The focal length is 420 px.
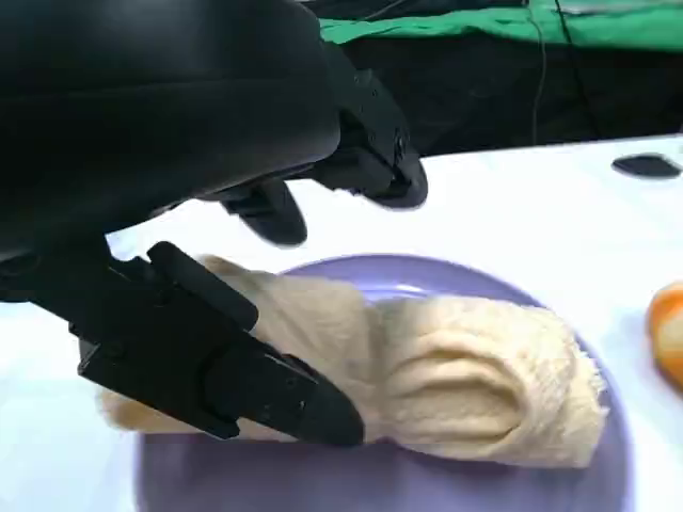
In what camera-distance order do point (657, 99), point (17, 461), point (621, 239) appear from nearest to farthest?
point (17, 461) → point (621, 239) → point (657, 99)

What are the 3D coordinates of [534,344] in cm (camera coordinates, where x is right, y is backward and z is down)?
(5.8, -13.0, 2.7)

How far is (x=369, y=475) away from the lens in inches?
6.39

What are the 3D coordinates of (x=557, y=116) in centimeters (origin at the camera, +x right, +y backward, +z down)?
(32.0, -63.5, -21.5)

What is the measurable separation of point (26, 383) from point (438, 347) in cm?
22.7

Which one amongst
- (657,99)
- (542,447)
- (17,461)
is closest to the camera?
(542,447)

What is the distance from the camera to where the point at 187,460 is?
167 mm

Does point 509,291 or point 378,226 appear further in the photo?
point 378,226

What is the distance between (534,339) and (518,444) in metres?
0.032

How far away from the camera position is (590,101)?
61.9 cm

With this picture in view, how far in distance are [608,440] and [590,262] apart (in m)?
0.147

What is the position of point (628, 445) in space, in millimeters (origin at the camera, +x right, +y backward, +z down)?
(98, -145, 66)

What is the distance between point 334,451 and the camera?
0.171 m

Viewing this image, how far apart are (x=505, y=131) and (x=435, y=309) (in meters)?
0.597

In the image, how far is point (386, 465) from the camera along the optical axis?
0.165 metres

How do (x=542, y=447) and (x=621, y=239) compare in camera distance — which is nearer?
(x=542, y=447)

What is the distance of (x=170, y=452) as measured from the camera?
0.168 metres

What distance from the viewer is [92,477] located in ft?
0.579

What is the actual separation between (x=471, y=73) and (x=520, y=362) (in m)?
0.607

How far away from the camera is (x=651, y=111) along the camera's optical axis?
2.012 ft

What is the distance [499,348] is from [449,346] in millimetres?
15

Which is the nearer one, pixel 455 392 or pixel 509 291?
pixel 455 392

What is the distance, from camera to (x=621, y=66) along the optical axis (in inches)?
23.32
